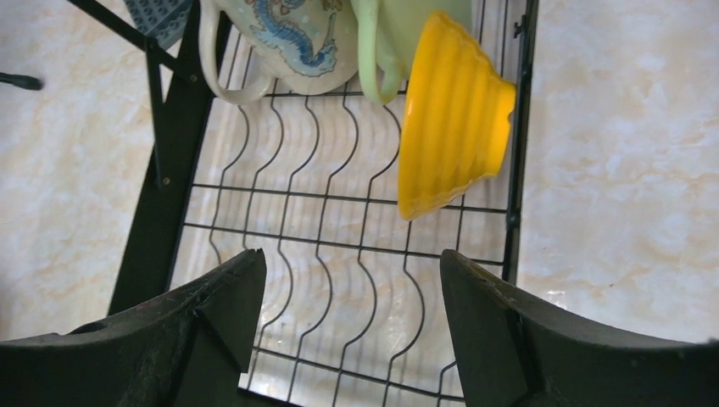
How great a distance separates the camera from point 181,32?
0.419m

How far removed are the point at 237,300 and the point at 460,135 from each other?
0.134 meters

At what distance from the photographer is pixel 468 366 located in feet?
0.368

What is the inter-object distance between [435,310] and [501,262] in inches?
2.38

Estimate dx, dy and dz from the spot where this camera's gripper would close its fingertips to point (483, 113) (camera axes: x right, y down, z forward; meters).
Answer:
(0.069, -0.069, 0.042)

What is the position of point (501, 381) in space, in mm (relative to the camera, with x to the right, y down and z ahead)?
(34, 42, 87)

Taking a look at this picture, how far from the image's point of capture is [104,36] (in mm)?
467

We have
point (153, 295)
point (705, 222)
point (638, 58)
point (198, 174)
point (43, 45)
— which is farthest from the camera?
point (43, 45)

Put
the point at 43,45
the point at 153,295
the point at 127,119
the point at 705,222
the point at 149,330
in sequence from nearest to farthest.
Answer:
the point at 149,330, the point at 705,222, the point at 153,295, the point at 127,119, the point at 43,45

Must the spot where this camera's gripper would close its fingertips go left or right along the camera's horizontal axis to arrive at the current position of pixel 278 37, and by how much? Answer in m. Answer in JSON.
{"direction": "left", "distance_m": 0.051}

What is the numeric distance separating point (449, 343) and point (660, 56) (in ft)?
0.848

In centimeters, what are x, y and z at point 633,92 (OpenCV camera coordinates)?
(19.9, -8.2, 26.3)

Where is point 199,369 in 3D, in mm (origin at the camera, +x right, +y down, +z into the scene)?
(-39, 40, 88)

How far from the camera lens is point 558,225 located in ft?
0.858

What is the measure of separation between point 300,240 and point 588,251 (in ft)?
0.726

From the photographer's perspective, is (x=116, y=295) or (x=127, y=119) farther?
(x=127, y=119)

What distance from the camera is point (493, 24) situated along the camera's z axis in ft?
0.997

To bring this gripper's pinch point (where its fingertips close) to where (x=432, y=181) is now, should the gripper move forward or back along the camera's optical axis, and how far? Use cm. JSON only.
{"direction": "forward", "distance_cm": 4.7}

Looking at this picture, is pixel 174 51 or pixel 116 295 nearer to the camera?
pixel 116 295

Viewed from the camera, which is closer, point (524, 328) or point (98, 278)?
point (524, 328)

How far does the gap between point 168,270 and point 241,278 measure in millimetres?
250

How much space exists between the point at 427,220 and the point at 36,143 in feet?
1.682

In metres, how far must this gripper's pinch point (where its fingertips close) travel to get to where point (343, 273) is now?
0.159

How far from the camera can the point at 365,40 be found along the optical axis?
0.224 metres

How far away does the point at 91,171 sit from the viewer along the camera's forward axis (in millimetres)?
424

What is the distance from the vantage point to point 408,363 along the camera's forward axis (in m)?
0.274

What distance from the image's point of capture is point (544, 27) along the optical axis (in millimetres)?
292
